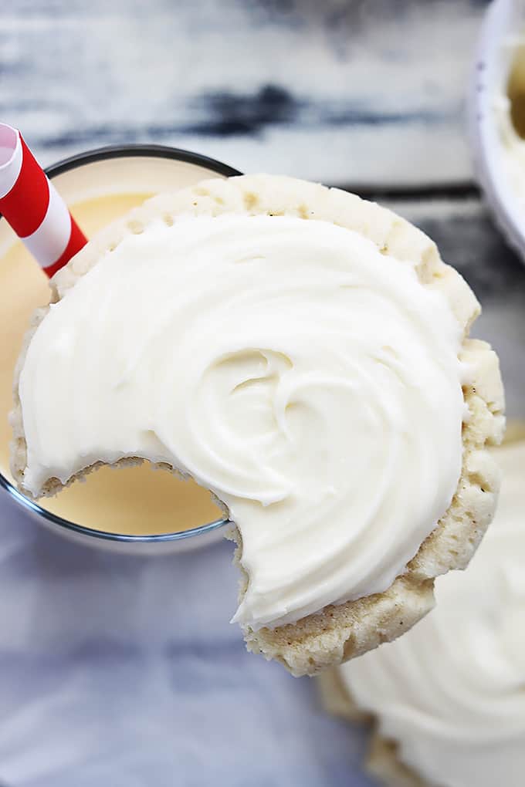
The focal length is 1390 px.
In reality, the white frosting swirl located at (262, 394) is 7 cm wide.
